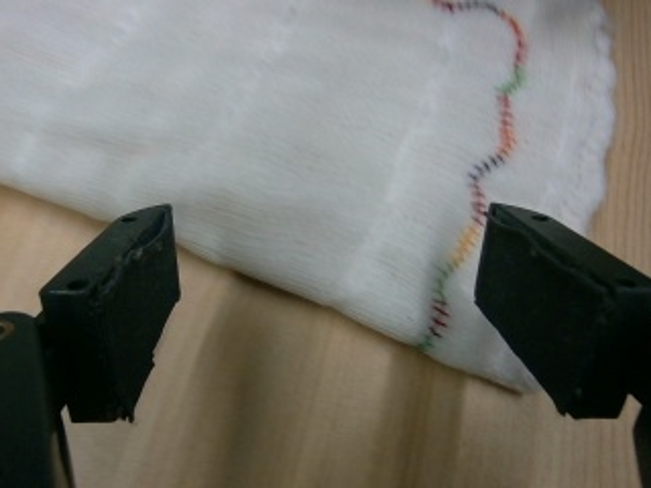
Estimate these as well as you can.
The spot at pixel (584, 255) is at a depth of 7.8 cm.
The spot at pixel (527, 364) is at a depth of 8.9 cm.
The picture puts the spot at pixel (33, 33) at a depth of 15.3 cm.
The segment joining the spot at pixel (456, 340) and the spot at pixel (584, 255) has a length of 5.8 cm.
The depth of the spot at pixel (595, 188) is 15.5 cm.
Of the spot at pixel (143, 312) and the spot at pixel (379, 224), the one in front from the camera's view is the spot at pixel (143, 312).
